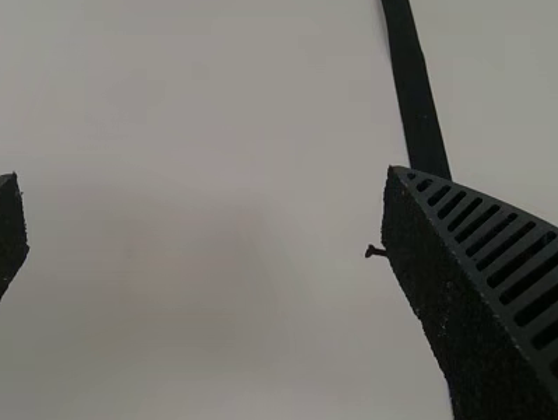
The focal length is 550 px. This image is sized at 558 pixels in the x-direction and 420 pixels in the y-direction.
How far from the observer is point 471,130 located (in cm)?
37.3

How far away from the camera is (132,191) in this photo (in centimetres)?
32.6

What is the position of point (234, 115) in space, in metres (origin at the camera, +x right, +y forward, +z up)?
(-0.030, 0.367, 0.064)

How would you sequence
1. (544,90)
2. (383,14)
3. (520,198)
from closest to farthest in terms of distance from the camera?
1. (520,198)
2. (544,90)
3. (383,14)

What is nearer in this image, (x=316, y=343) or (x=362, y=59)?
(x=316, y=343)

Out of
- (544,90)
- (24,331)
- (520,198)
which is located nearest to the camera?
(24,331)

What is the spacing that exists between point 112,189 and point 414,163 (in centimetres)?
18.9

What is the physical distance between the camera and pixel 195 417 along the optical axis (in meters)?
0.26

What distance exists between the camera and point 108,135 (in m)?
0.35

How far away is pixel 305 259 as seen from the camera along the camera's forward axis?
0.31 m

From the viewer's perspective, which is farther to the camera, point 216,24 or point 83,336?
point 216,24

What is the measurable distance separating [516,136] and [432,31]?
0.371ft

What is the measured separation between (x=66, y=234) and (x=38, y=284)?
0.110 ft

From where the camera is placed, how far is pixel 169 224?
315mm

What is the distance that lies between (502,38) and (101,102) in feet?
1.00

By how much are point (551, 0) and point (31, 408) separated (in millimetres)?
481

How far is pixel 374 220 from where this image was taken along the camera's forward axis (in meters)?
0.33

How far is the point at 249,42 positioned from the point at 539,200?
0.742ft

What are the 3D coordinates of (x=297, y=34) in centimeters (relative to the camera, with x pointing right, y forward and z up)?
(1.4, 41.9, 13.5)

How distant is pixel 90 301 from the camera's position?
11.22 inches

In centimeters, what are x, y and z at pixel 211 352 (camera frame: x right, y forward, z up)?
(-3.4, 27.5, -7.1)

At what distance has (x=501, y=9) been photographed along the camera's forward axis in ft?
1.48
